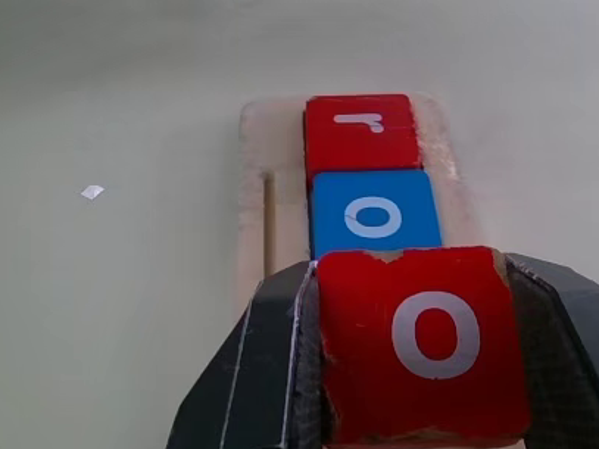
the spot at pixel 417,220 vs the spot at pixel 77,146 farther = spot at pixel 77,146
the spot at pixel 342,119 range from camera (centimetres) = 16.3
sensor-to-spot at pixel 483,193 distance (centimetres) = 15.7
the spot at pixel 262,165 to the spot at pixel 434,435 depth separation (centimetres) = 8.0
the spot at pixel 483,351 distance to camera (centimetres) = 8.5
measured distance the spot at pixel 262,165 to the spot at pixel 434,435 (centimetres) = 9.7
